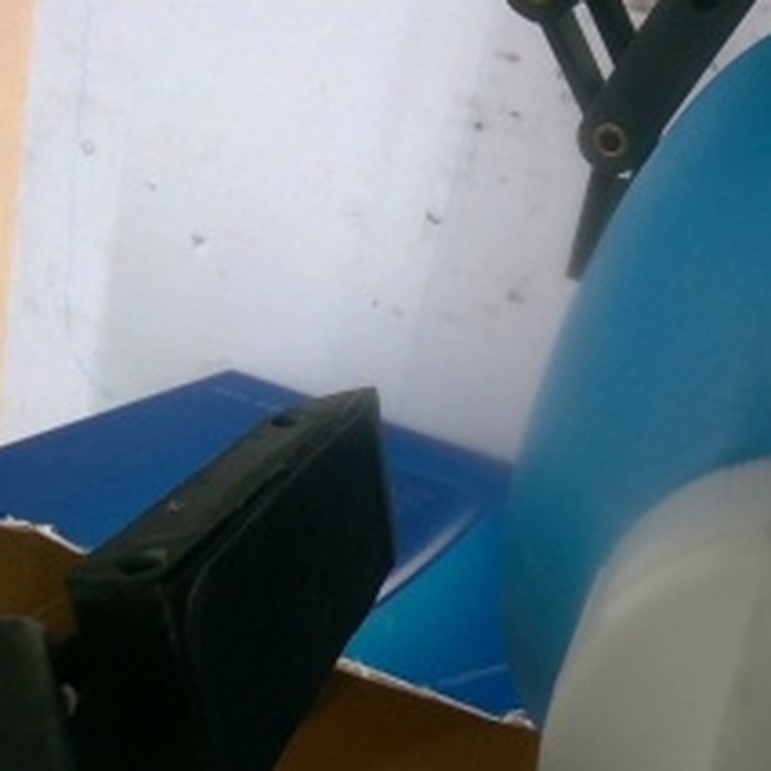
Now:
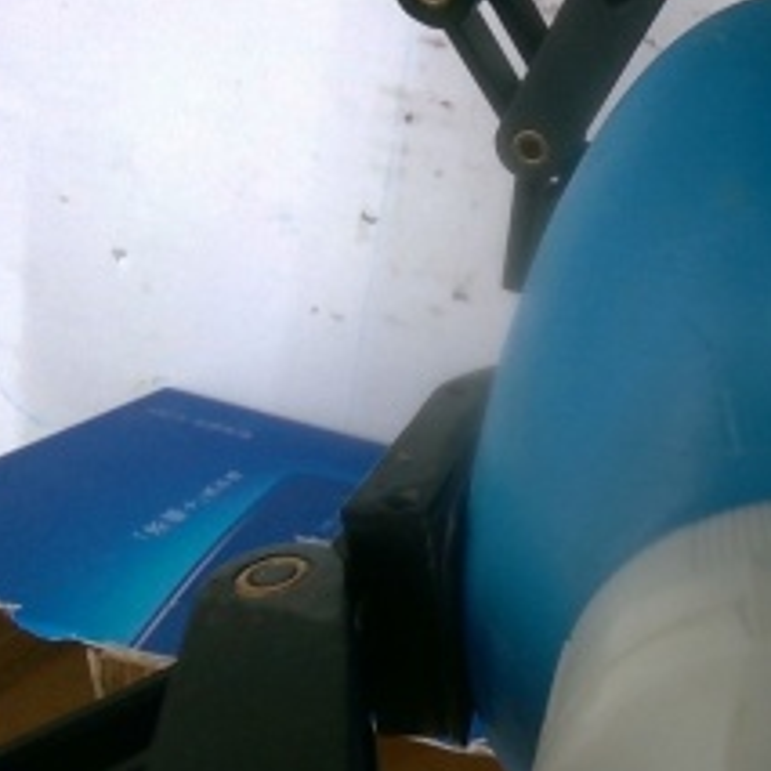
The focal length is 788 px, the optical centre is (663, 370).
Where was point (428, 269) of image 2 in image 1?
[486, 270]
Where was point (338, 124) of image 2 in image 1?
[412, 129]
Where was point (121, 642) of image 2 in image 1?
hidden
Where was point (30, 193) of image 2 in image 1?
[123, 180]
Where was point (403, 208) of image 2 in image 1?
[467, 210]
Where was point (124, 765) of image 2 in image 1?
on the gripper
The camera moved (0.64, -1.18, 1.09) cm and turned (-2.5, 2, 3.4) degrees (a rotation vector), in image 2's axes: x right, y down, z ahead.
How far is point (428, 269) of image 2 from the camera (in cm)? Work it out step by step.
Same point in image 1: (486, 270)
Lens distortion: small
Corrected for the turn = (486, 270) rotated by (2.5, -2, -3.4) degrees = (449, 246)
Disparity in y = 246 − 269 = -23 px
Pixels from centre = 246 − 370 = -124 px
Depth = (focal length × move down − pixels from centre × move ahead) / disparity = (788 × (-1.18) − (-124) × 1.09) / (-23) = (-929.84 − (-135.16)) / (-23) = -794.68 / (-23) = 34.6 cm
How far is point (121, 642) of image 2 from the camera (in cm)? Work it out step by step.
Same point in image 1: hidden, so can't triangulate
Depth ≈ 21.4 cm
